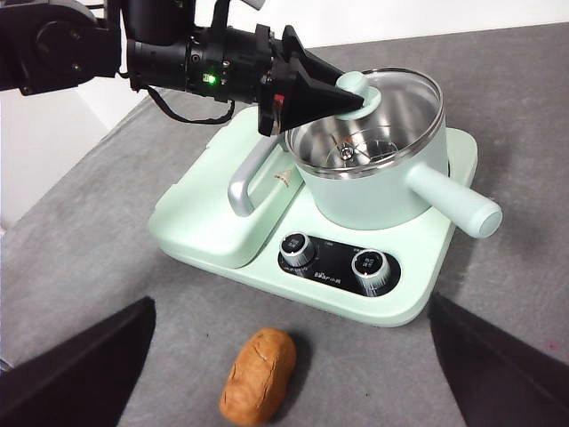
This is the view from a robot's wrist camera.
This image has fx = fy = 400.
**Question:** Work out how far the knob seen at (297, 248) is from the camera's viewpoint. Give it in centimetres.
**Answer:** 41.2 centimetres.

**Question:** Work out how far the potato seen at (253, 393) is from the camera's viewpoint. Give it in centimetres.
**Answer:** 36.1 centimetres.

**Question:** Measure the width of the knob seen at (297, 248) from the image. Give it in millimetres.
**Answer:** 31 millimetres.

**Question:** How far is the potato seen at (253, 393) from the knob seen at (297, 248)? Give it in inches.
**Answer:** 5.6 inches.

